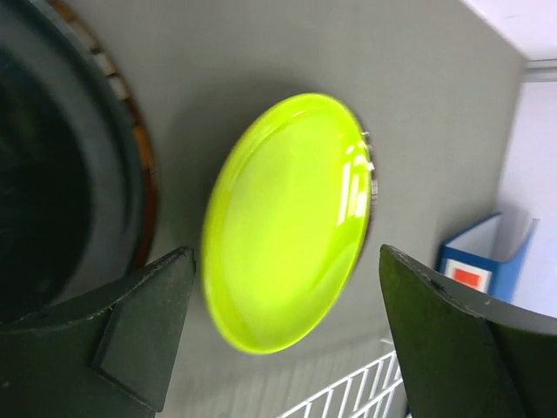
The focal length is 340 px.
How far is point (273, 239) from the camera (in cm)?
21.2
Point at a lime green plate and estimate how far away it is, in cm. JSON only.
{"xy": [287, 226], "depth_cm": 21.8}
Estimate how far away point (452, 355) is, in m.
0.082
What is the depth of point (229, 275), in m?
0.191
